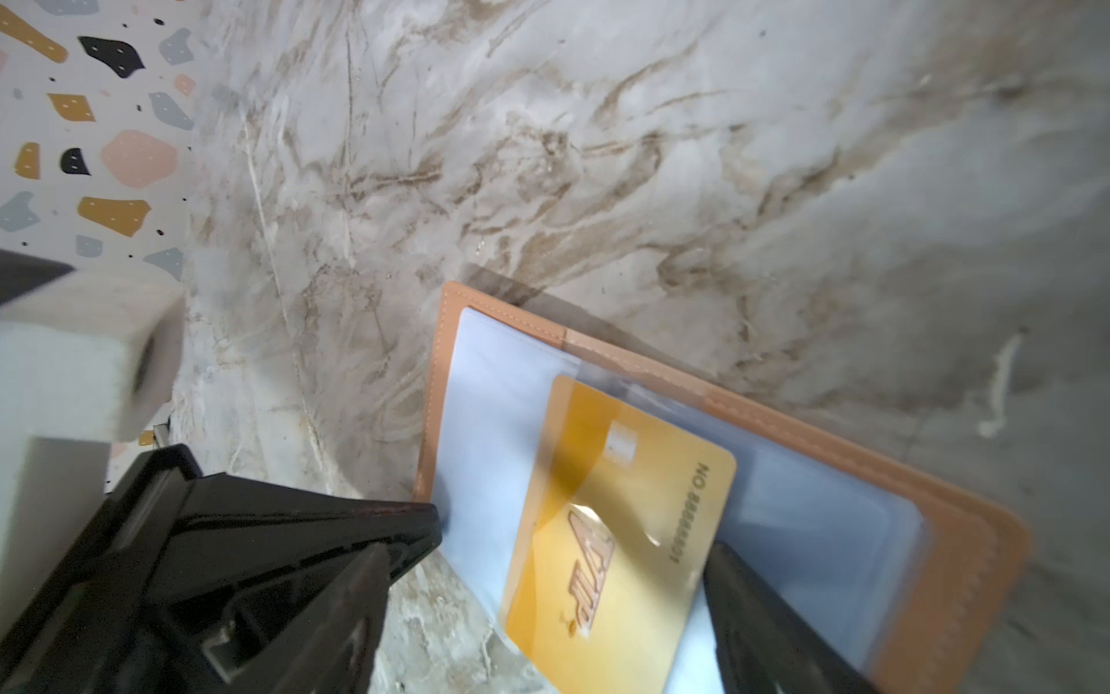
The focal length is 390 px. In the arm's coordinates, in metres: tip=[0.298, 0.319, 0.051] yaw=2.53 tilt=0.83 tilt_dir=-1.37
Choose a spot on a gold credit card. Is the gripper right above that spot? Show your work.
Gold credit card: pixel (630, 483)
Where the gripper would land: (588, 538)
Error right in the image ≈ 0.014 m
Error up in the image ≈ 0.017 m
Image right, in the arm's axes = (cos(yaw), sin(yaw)) = (cos(2.53), sin(2.53)) = (-0.819, 0.574)
Image up, in the arm's axes = (-sin(yaw), cos(yaw)) = (-0.574, -0.819)
Move = error right · image right + error up · image up = 0.014 · (-0.819, 0.574) + 0.017 · (-0.574, -0.819) = (-0.021, -0.006) m
Goal = tip + move = (0.298, 0.319) + (-0.021, -0.006) = (0.277, 0.313) m
Distance to move = √((-0.021)² + (-0.006)²) = 0.022 m
Lined up (within 0.02 m)? 0.022 ≥ 0.02, so no
